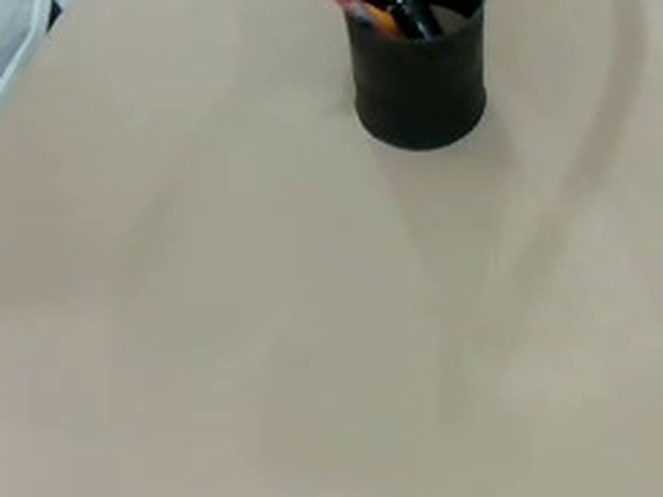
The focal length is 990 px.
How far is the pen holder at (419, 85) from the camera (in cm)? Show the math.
True span: about 7.3 cm
Opposite edges: (351, 42), (482, 42)
Span in pixels = 482 - 351 = 131 px
Distance from the camera = focal length * true span / span in pixels = 990 * 7.3 / 131 = 55.2 cm
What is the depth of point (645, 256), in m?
0.536
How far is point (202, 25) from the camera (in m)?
0.669
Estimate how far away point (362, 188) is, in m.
0.586
